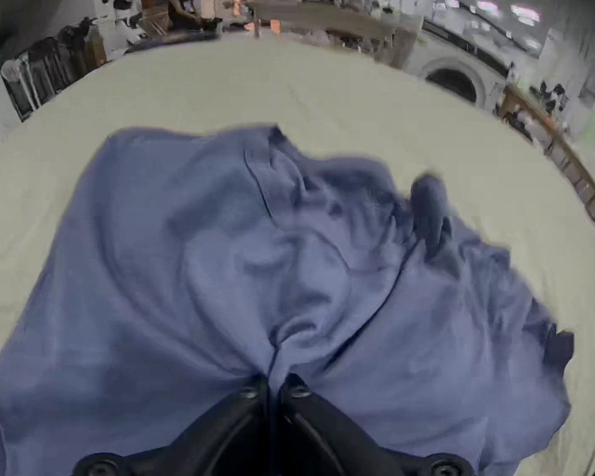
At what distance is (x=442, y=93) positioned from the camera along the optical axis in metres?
0.602

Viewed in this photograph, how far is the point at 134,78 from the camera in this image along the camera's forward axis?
322 millimetres

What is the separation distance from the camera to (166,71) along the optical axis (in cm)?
34.3

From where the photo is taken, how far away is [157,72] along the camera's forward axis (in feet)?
1.107
